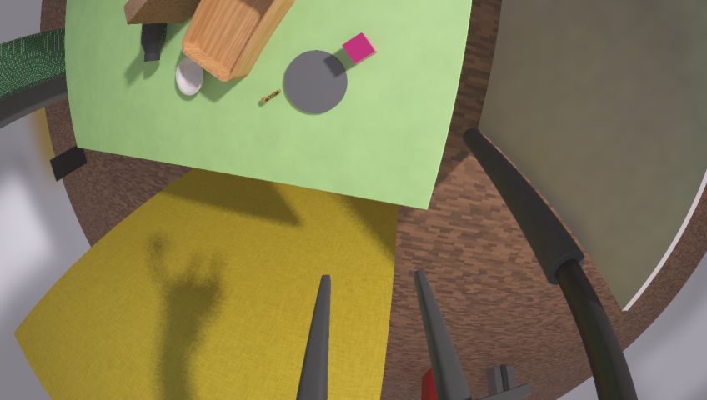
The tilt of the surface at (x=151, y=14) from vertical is 0 deg.
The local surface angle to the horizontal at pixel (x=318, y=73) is 0 deg.
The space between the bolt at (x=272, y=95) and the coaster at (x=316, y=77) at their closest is 0.7 centimeters.
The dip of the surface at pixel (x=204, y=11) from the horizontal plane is 90 deg.
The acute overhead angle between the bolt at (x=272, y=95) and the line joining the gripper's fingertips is 25 deg.
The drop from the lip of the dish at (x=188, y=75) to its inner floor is 1.0 centimeters.
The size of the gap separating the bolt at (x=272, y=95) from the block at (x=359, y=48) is 10.6 centimeters.
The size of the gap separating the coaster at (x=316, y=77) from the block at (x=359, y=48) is 1.7 centimeters.
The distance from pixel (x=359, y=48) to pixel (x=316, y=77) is 7.3 centimeters.
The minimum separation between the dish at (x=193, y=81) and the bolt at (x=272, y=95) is 10.8 centimeters.
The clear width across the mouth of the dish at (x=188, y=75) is 5.6 centimeters.
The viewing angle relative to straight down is 31 deg.
